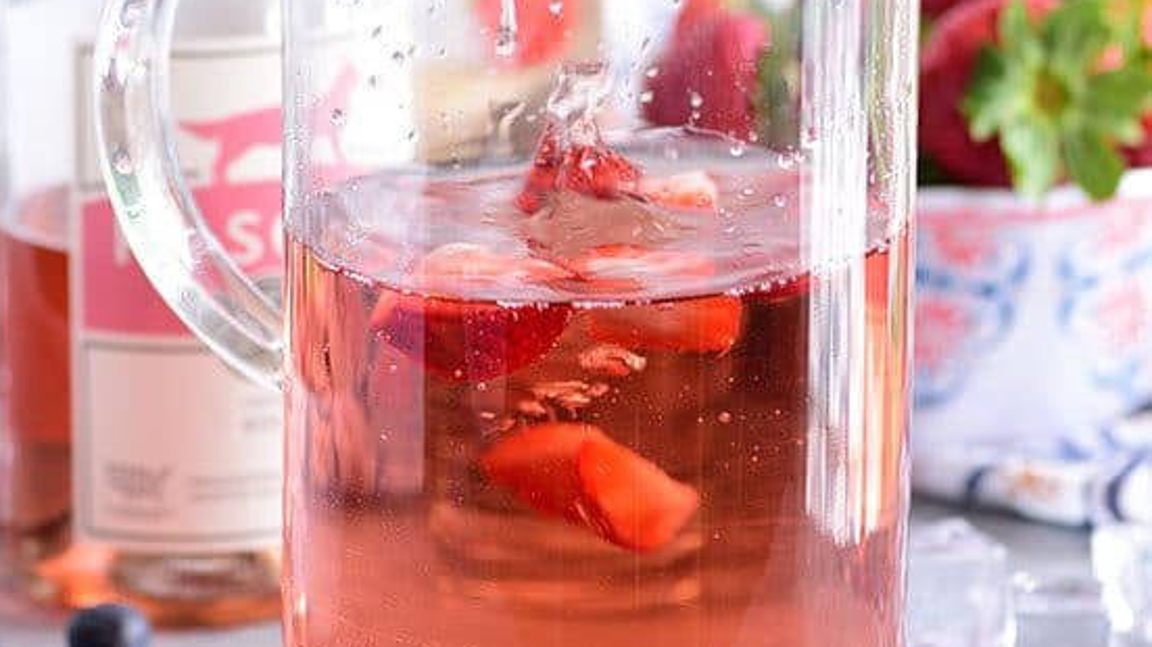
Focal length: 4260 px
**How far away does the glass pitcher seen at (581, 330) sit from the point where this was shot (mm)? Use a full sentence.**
The camera is separated from the glass pitcher seen at (581, 330) by 801 millimeters.

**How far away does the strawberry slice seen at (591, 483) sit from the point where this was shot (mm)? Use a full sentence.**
The camera is separated from the strawberry slice seen at (591, 483) by 803 millimeters.

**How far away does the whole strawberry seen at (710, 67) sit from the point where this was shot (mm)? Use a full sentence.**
The camera is separated from the whole strawberry seen at (710, 67) by 825 millimeters.

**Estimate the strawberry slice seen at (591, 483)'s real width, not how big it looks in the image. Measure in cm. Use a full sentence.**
From the image, the width of the strawberry slice seen at (591, 483) is estimated at 1.8 centimeters.

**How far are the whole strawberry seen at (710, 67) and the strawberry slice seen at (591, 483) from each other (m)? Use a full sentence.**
From the whole strawberry seen at (710, 67) to the strawberry slice seen at (591, 483) it is 0.084 meters.

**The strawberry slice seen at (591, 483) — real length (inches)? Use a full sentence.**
At full length, the strawberry slice seen at (591, 483) measures close to 1.6 inches.

